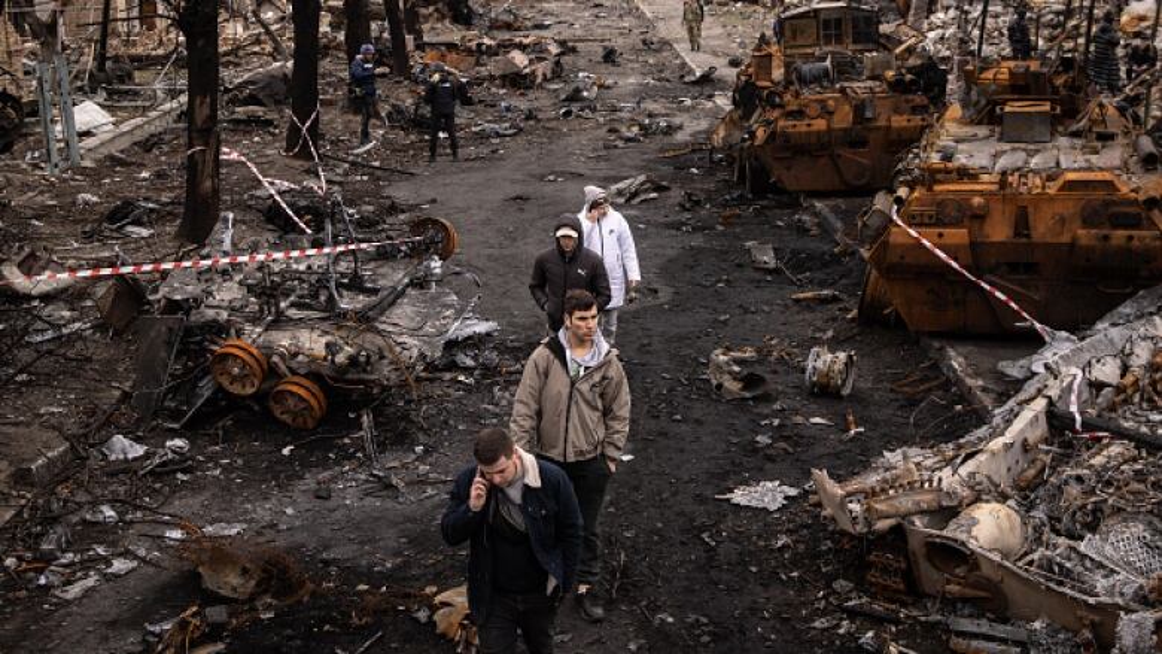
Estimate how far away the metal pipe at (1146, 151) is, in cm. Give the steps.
Edge pixels: (1136, 136), (1157, 167)
Physical size ≈ 31.2 cm
Size in pixels = √((1157 − 1136)² + (167 − 136)²) = 37 px
Focal length ≈ 1400 px
Distance from the camera = focal length × physical size / size in pixels = 1400 × 31.2 / 37 = 1180.5 cm
